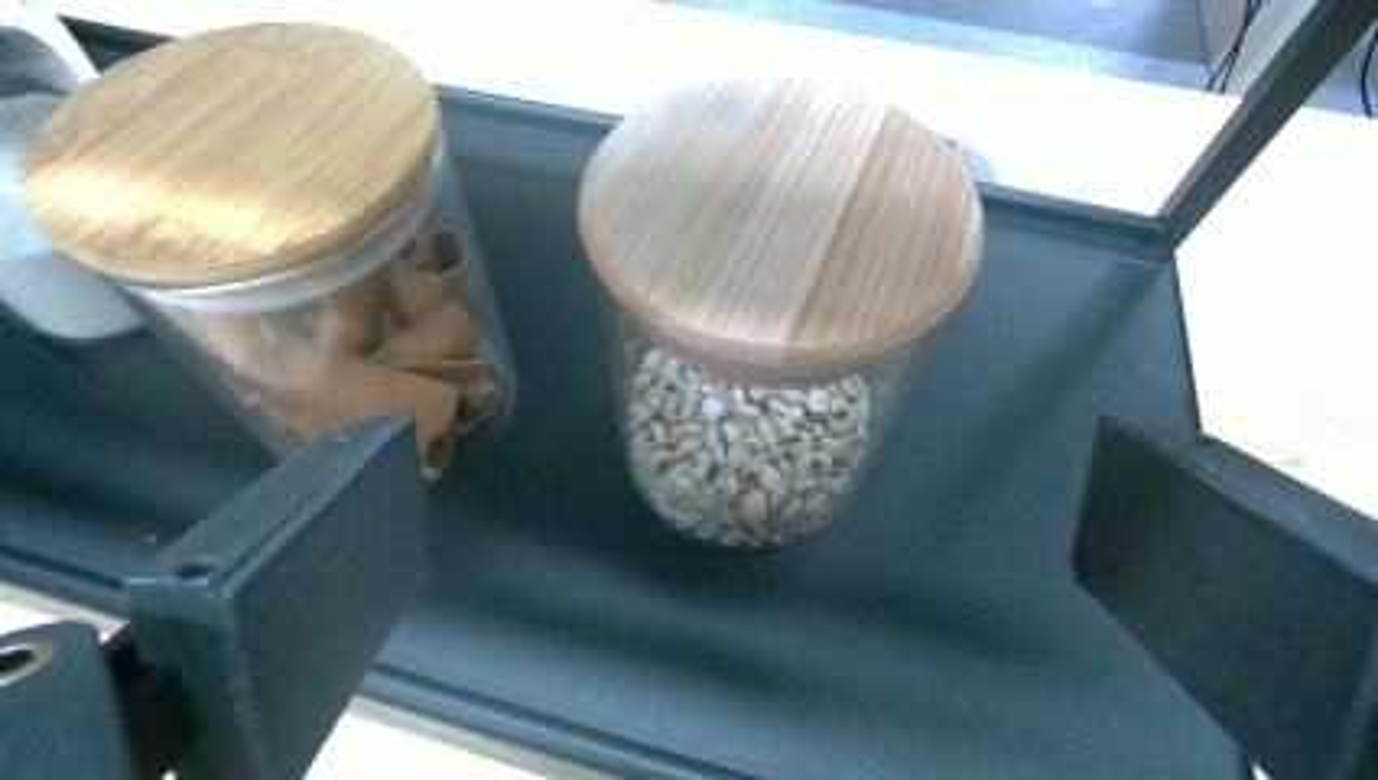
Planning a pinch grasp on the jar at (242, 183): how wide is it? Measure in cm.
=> 6.8
